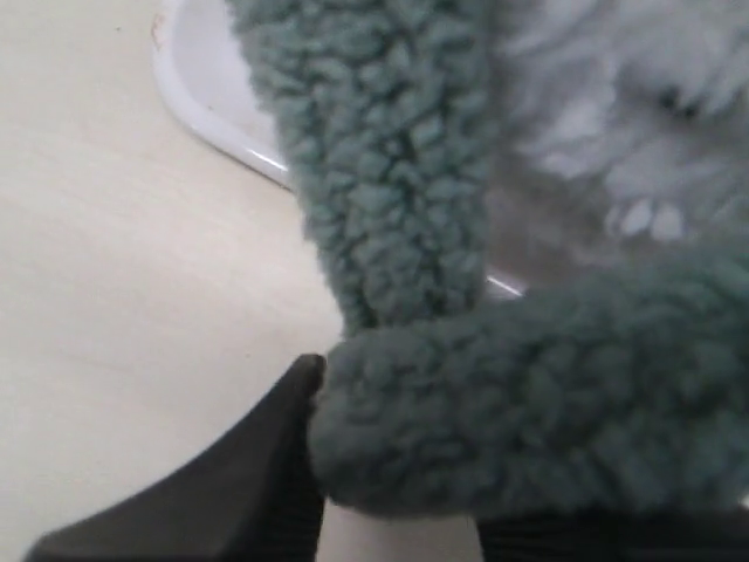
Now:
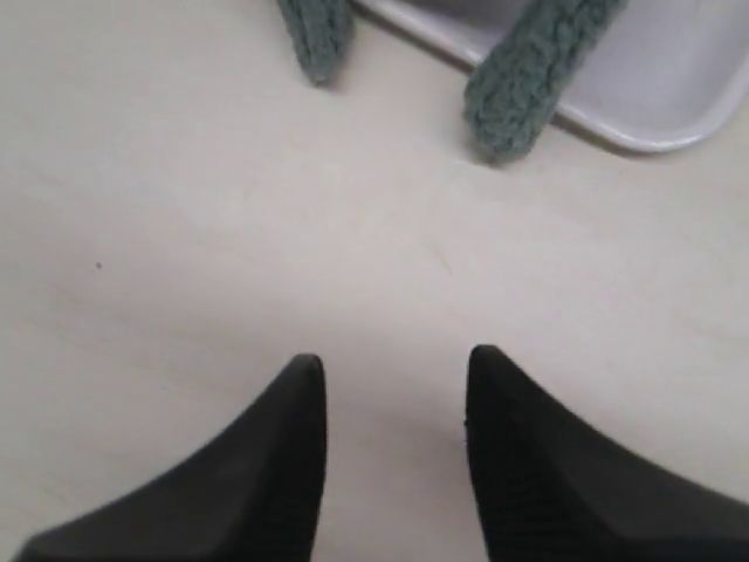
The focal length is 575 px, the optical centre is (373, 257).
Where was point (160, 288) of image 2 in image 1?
out of view
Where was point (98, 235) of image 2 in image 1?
out of view
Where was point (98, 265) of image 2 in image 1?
out of view
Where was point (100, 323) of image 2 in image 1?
out of view
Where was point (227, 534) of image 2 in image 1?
on the gripper
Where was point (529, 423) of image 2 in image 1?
on the gripper
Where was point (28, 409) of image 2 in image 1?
out of view
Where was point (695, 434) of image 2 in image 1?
out of view
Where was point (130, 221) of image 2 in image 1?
out of view
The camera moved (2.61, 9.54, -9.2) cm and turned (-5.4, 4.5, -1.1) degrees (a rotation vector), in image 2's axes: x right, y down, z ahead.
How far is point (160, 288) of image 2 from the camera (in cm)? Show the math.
In image 1: out of view, so can't triangulate
Depth by eye ≈ 23.6 cm
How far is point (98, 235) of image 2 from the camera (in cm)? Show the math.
In image 1: out of view, so can't triangulate
Depth by eye ≈ 23.9 cm
